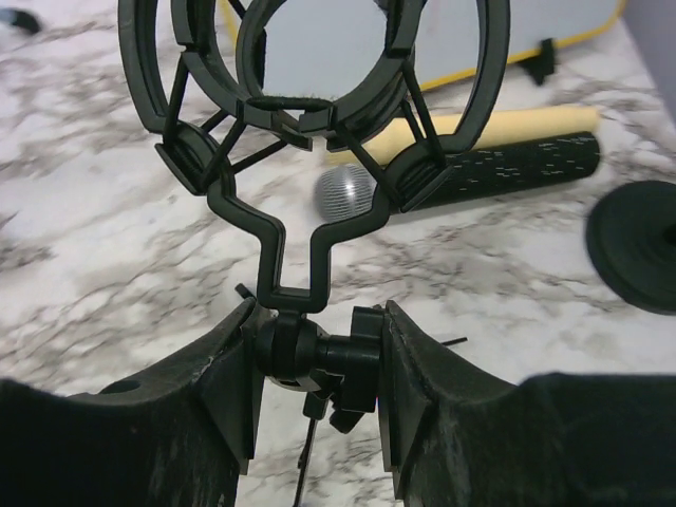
### hey which is further back, the spot at pixel <301, 345> or the spot at pixel <142, 276>
The spot at pixel <142, 276> is further.

### Out of the spot at pixel <35, 317> and the spot at pixel <656, 61>, which one is the farther away?
The spot at pixel <656, 61> is deeper.

### Checking: how far is the spot at pixel <389, 456> from my camera right now? I need it in centimeters.
About 11.7 cm.

### Depth to the spot at pixel <192, 450>, please. I need it in centimeters.
Looks like 7.4 cm.

### For this image, is the spot at pixel <305, 48> less than 80 cm away from the camera?
yes

### How far are the spot at pixel <35, 317> and the spot at pixel <656, 61> from each other? I need it in centimeters.
Estimated: 60.0 cm.

